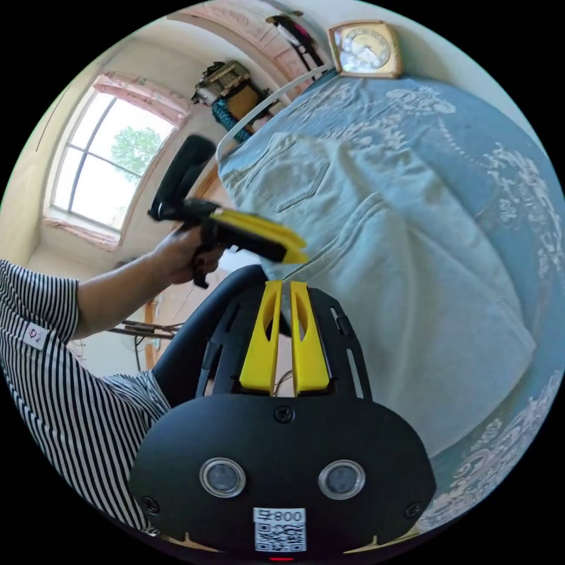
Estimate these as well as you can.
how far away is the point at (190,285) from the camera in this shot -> Roughly 254.1 centimeters from the viewpoint.
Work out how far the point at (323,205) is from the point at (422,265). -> They're about 28.5 centimeters apart.
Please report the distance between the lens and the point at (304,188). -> That's 46.0 centimeters.
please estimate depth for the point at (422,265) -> Somewhere near 24.7 centimeters.
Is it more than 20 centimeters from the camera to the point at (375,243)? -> Yes.
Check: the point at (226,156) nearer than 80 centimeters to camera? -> No.
